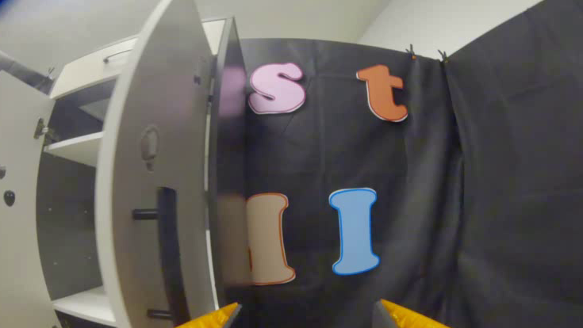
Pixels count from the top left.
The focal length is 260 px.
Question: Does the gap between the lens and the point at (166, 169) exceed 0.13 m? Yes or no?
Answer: yes

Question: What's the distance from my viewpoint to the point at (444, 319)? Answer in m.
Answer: 0.687

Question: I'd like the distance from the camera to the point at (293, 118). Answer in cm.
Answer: 81.8

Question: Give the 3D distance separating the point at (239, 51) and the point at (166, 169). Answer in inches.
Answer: 20.6

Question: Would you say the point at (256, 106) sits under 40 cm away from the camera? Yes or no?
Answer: no

